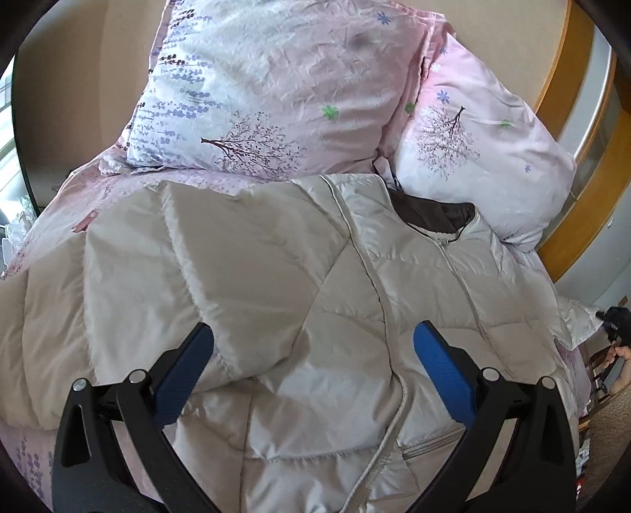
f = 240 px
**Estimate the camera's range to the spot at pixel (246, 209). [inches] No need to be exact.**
Looks like 10 inches.

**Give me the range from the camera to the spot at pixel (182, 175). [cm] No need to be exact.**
Close to 30 centimeters.

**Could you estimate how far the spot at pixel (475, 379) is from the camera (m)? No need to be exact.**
It's about 0.06 meters away.

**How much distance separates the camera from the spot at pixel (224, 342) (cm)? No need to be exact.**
It's about 13 centimeters away.

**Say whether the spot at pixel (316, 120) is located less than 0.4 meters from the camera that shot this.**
yep

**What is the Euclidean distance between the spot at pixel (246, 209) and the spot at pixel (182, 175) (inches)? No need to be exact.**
Somewhere around 6 inches.

